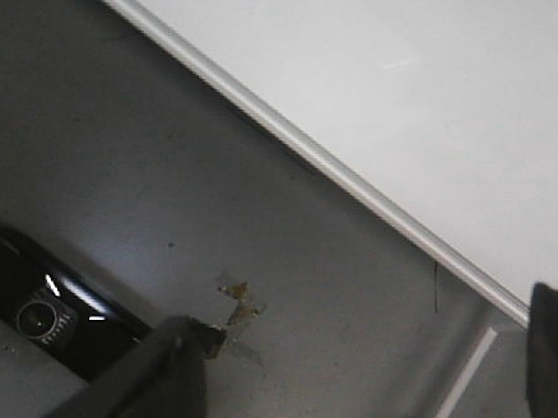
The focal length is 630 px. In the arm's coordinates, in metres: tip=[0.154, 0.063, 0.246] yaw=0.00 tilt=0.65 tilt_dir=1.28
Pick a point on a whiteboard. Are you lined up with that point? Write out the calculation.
Whiteboard: at (530, 77)
Going straight down, the gripper lands at: (245, 359)
Gap right in the picture ≈ 0.134 m
Gap up in the picture ≈ 0.150 m
Picture right, in the arm's axes = (cos(yaw), sin(yaw)) = (cos(0.00), sin(0.00)) = (1.000, 0.000)
Picture up, in the arm's axes = (-sin(yaw), cos(yaw)) = (0.000, 1.000)
Move = gap right × picture right + gap up × picture up = 0.134 × (1.000, 0.000) + 0.150 × (0.000, 1.000) = (0.134, 0.150) m
Target = tip + move = (0.154, 0.063) + (0.134, 0.150) = (0.288, 0.213) m
Distance to move = √(0.134² + 0.150²) = 0.201 m
Lined up (within 0.02 m)? 0.201 ≥ 0.02, so no
